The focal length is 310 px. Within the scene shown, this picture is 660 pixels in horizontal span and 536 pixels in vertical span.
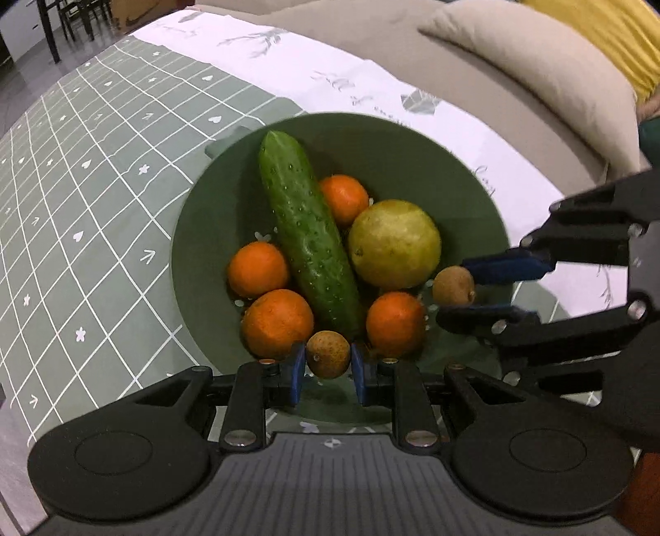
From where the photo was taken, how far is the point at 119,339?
0.664ft

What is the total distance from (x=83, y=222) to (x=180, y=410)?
0.966 ft

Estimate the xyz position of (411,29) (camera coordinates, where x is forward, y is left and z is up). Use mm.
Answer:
(407, -144, 442)

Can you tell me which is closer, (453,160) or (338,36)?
(453,160)

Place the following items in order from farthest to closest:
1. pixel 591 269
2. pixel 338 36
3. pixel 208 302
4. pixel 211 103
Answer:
pixel 338 36, pixel 211 103, pixel 591 269, pixel 208 302

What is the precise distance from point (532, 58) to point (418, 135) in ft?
1.206

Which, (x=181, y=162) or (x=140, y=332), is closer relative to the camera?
(x=140, y=332)

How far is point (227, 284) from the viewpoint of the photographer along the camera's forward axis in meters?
0.199

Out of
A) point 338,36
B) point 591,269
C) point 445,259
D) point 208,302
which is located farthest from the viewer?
point 338,36

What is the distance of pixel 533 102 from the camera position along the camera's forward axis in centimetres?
35.7

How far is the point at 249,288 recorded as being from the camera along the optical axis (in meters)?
0.191

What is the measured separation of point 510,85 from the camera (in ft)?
1.201

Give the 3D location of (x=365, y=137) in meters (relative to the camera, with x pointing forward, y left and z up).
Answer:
(0.205, -0.024, 0.099)

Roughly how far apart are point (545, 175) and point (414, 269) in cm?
27.7

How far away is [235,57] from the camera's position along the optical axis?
13.91 inches

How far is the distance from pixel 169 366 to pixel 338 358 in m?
0.137

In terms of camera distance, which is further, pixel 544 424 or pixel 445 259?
pixel 445 259

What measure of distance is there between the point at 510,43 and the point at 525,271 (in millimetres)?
452

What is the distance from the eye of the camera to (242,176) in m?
0.194

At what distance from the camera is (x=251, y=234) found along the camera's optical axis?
22.2 centimetres

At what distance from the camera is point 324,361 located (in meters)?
0.149

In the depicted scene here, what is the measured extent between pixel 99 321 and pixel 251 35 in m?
0.478

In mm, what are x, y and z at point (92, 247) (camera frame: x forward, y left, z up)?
(230, 230, 27)
